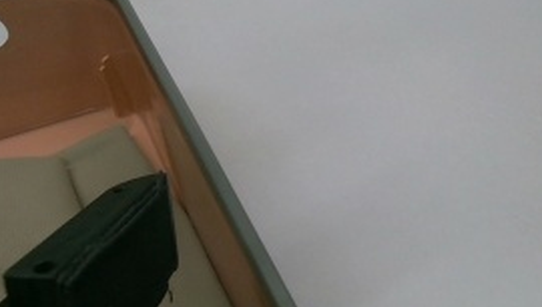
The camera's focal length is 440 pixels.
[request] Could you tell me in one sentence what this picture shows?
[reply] A dark gripper finger reaches over an open container with a brownish interior and something soft-looking and beige inside, next to a plain pale surface.
[request] what depth is the white tabletop at <458, 93> at
[cm]
[reply] 28.7 cm
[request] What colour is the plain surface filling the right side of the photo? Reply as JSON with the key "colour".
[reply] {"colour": "white"}
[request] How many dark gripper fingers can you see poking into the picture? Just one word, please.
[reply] One
